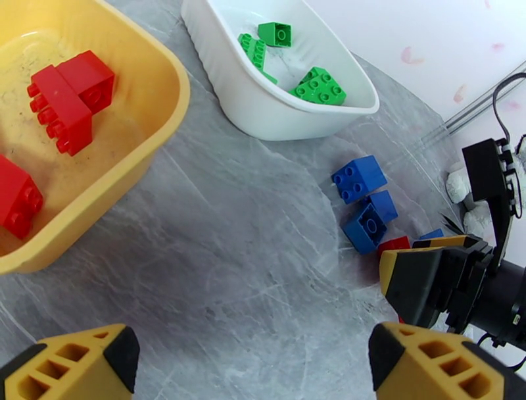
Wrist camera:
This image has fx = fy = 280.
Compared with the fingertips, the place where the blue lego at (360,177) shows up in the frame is higher.
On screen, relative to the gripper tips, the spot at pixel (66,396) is lower.
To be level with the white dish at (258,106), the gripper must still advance 0.14 meters.
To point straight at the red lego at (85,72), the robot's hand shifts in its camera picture up.
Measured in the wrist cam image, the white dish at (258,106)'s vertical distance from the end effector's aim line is 0.06 meters up.
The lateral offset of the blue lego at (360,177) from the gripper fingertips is 0.09 meters to the right.
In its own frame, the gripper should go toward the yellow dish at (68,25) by 0.17 meters to the left and 0.15 meters up.
